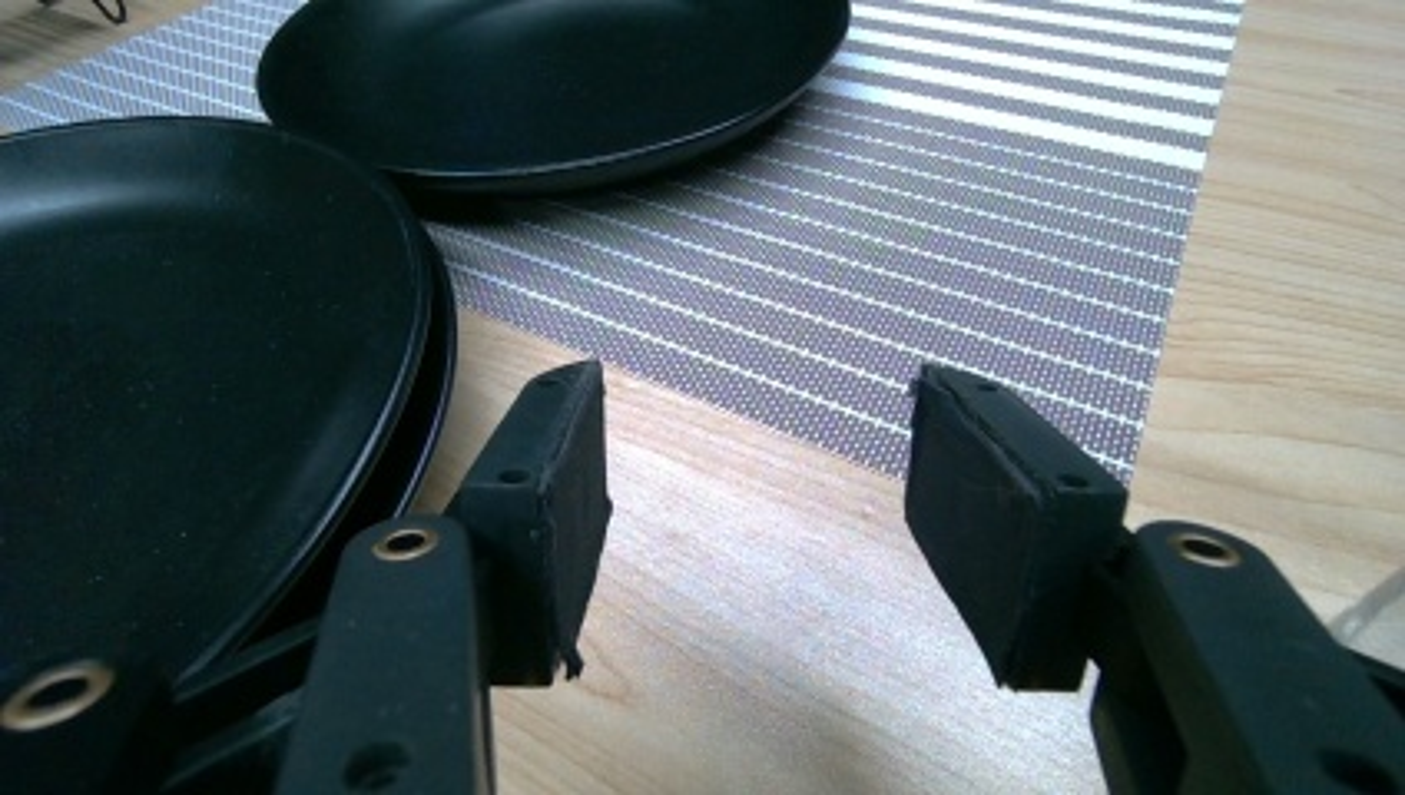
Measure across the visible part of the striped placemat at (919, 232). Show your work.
True size ≈ 20.2 cm
Endpoints: (495, 221), (1181, 240)
Size in the image = √((1181 − 495)² + (240 − 221)²) = 686 px
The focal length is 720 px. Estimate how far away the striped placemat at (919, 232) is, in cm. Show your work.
Depth = focal length × true size ÷ size in the image = 720 × 20.2 ÷ 686 = 21.2 cm
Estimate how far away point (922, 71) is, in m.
0.273
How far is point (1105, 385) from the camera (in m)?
0.170
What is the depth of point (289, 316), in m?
0.177
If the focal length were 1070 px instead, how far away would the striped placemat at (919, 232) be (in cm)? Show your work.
Depth = focal length × true size ÷ size in the image = 1070 × 20.2 ÷ 686 = 31.5 cm
